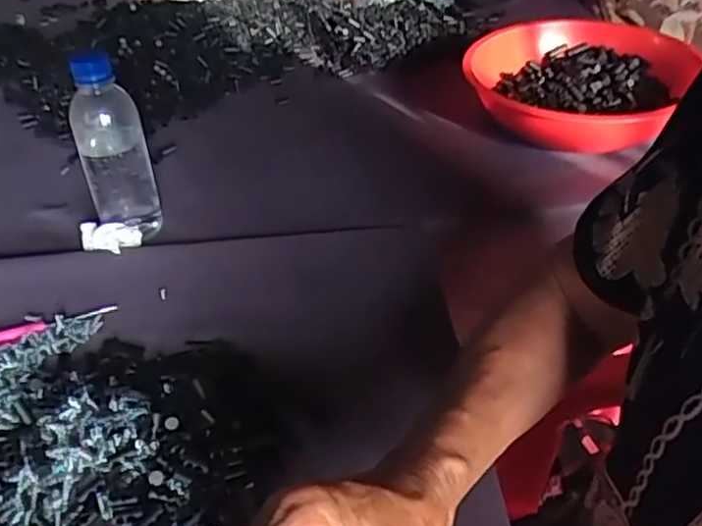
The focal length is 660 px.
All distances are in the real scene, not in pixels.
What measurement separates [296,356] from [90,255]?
0.238 meters

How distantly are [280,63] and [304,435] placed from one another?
627 millimetres

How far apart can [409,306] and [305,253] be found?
122mm

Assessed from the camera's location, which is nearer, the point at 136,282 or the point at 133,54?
the point at 136,282

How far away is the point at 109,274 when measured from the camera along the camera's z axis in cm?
56.5

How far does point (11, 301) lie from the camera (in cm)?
53.7

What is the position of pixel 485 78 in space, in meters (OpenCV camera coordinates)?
(0.156, -0.213, 0.760)

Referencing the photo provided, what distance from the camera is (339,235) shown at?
61.0 cm

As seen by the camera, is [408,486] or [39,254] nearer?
[408,486]

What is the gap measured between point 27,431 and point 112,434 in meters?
0.054

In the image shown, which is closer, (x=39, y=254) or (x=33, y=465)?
(x=33, y=465)

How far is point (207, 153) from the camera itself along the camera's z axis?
0.761m

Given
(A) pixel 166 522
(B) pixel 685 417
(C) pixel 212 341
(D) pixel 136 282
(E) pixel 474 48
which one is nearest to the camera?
(B) pixel 685 417

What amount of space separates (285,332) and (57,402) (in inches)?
6.48

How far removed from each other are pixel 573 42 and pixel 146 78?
532 mm

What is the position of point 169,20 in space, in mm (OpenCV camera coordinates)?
(-249, -333, 896)

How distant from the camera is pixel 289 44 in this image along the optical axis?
3.097ft

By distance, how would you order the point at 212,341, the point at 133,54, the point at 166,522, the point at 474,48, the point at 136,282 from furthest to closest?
the point at 133,54
the point at 474,48
the point at 136,282
the point at 212,341
the point at 166,522

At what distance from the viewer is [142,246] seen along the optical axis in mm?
599

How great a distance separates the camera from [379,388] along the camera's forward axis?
0.448 metres

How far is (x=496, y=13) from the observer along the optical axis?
1010mm

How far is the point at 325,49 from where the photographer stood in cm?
94.2

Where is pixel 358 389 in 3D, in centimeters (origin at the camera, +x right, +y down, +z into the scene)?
(0.5, 8.6, 44.9)
